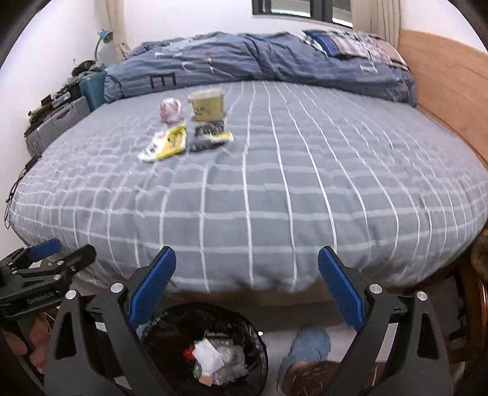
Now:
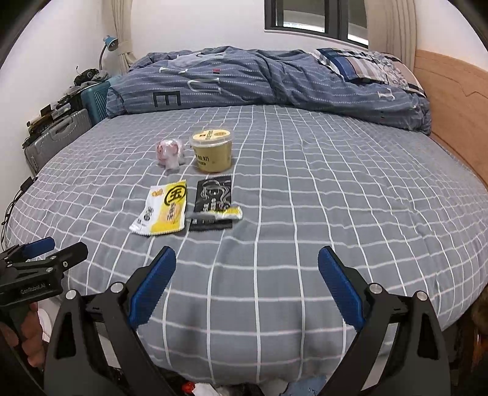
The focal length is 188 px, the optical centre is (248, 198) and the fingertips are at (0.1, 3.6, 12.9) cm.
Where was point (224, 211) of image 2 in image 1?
[218, 135]
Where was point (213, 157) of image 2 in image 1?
[208, 108]
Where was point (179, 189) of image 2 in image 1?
[180, 129]
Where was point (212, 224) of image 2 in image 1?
[208, 148]
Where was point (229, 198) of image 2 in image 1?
[222, 130]
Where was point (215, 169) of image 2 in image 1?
[210, 118]
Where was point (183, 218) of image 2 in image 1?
[184, 144]
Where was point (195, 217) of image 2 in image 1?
[193, 143]
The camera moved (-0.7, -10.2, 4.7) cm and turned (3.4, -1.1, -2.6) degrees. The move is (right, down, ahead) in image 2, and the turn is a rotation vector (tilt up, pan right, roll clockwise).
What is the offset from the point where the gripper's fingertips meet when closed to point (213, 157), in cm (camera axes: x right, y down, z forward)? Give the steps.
Match in image 1: (208, 108)
Lens distortion: too large to triangulate
Estimated depth ≈ 32.5 cm
Right of the camera ≈ -6.3 cm
Down from the camera ≈ -7.2 cm
Offset = (right, down, depth) - fingertips = (-6.3, -7.2, 32.5) - (0.1, 3.6, 12.9) = (-6.4, -10.8, 19.6) cm
Between the fingers? no
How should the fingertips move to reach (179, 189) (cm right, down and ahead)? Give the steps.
Match in image 1: (180, 129)
Lens distortion: too large to triangulate
Estimated depth ≈ 28.6 cm
Right of the camera ≈ -11.1 cm
Down from the camera ≈ -1.4 cm
Offset = (right, down, depth) - fingertips = (-11.1, -1.4, 28.6) - (0.1, 3.6, 12.9) = (-11.2, -5.0, 15.7) cm
Between the fingers? no
